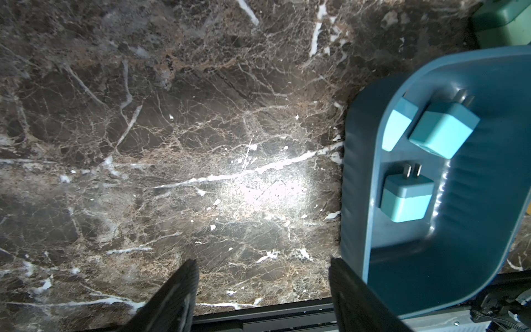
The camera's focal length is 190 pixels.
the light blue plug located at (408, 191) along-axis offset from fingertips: 99 mm
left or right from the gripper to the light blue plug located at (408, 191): right
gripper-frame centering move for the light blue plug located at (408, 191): right: 154 mm and down: 26 mm
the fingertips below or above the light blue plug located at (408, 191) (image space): below
